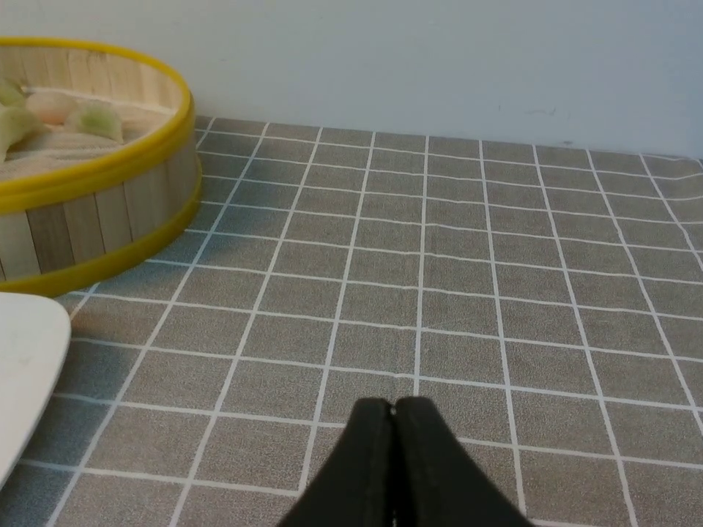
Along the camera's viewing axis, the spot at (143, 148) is three hundred seventy millimetres out.
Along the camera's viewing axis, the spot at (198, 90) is five hundred eighty-three millimetres out.
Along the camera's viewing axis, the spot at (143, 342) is three hundred forty-four millimetres out.
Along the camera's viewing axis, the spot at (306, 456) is two hundred ninety-one millimetres out.
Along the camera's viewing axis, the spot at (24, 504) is two hundred sixty-four millimetres out.
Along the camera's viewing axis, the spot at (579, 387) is three hundred thirty-four millimetres out.
